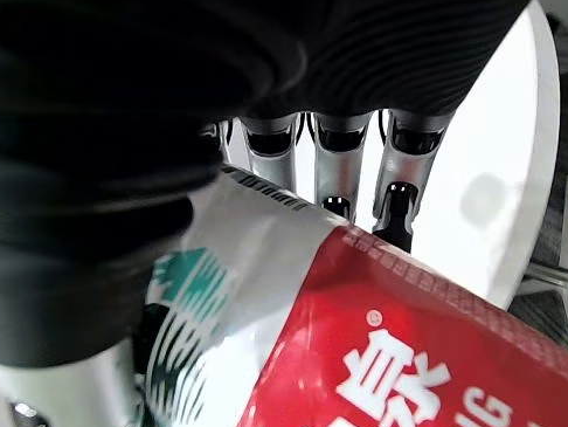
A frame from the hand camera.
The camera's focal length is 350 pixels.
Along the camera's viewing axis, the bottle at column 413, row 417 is six centimetres out.
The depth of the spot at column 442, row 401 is six centimetres.
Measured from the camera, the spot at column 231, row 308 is eight centimetres away.
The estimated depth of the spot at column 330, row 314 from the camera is seven centimetres.
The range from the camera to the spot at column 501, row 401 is six centimetres.
